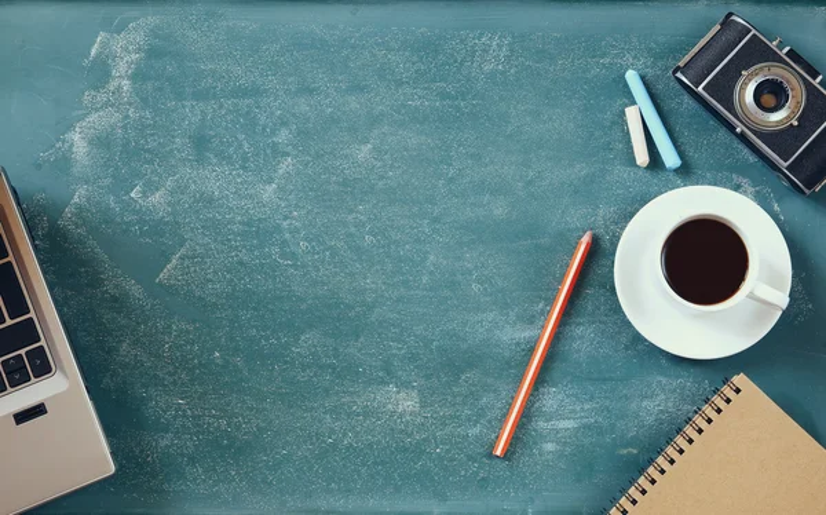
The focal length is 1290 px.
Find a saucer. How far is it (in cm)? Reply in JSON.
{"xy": [671, 311], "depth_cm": 94.0}
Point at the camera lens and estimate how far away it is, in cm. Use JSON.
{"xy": [770, 97], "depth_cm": 95.1}
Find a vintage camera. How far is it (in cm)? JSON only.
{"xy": [761, 98], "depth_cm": 95.0}
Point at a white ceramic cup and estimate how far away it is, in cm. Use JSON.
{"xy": [749, 280], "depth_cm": 91.1}
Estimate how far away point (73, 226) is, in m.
0.979
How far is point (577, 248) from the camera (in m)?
0.965
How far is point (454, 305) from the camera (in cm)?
97.6
